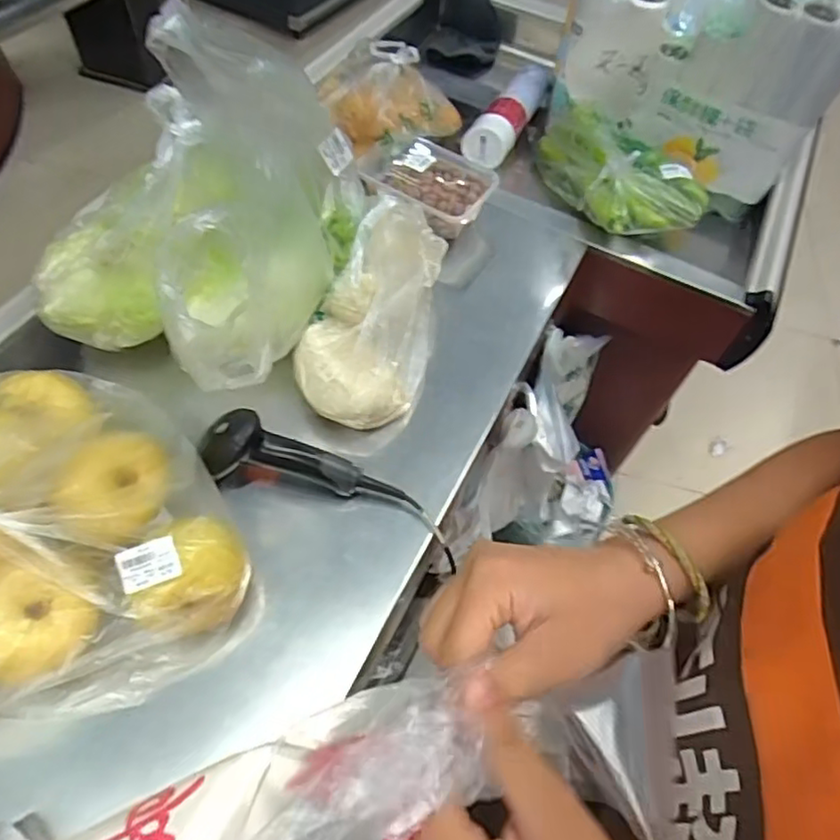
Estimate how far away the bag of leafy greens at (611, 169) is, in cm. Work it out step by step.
Edges: (542, 131), (695, 225)
True size: about 24.9 cm
Size in the image = sqrt((695 - 542)^2 + (225 - 131)^2) = 180 px
Focal length: about 630 px
Depth = focal length * true size / size in the image = 630 * 24.9 / 180 = 87.2 cm
